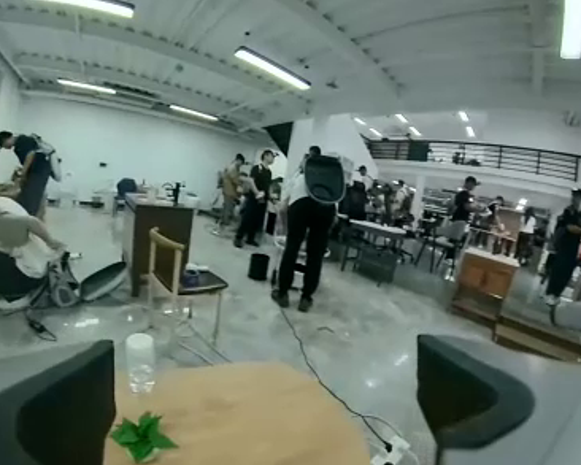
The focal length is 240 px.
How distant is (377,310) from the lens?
2367mm

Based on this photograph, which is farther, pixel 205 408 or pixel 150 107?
pixel 150 107

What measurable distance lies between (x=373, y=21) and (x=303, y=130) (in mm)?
2908

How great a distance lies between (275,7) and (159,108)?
3.813 meters

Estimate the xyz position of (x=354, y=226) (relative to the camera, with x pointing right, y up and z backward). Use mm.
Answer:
(933, 90, -3428)

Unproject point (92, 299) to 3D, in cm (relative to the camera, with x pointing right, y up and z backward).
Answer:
(-141.3, -49.6, -137.9)

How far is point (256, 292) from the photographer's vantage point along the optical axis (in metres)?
2.290

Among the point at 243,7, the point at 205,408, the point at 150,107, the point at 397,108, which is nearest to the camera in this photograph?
the point at 205,408

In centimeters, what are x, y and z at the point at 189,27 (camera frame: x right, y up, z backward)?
(-120.3, 253.1, -223.1)

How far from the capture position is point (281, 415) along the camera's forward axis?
1.737ft

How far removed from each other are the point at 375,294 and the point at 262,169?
94.11 inches

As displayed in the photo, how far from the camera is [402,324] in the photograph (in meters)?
2.106

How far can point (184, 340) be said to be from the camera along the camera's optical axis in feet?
4.459

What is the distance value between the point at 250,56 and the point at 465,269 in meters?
3.488

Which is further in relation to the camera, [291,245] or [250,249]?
[250,249]

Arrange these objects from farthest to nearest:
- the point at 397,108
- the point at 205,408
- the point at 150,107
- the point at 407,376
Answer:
the point at 150,107 → the point at 397,108 → the point at 407,376 → the point at 205,408

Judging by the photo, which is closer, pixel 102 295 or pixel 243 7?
pixel 102 295

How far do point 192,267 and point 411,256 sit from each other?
334.2cm

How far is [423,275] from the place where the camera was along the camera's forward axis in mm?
3075

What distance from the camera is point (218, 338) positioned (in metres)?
1.472

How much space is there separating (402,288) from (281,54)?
11.929ft

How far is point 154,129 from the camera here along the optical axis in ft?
14.523

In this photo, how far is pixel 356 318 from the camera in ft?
7.014
